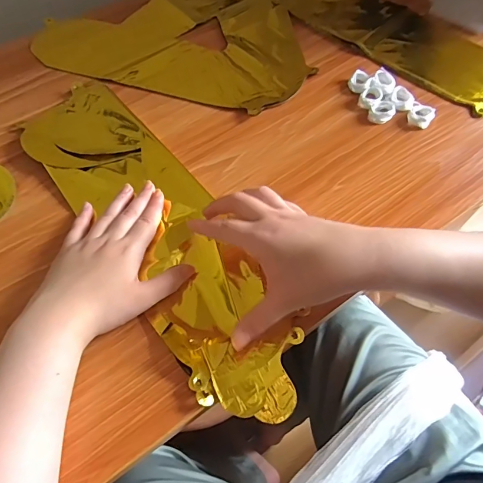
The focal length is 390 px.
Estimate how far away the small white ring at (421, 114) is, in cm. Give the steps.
Opposite edges: (408, 111), (433, 119)
Real span ≈ 3.1 cm
Span in the image = √((433 - 408)² + (119 - 111)²) = 26 px
Depth = focal length · real span / span in the image = 390 · 3.1 / 26 = 46.5 cm
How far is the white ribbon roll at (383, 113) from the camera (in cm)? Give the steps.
Opposite edges: (368, 112), (396, 112)
Real span ≈ 3.3 cm
Span in the image = 396 - 368 = 28 px
Depth = focal length · real span / span in the image = 390 · 3.3 / 28 = 46.0 cm
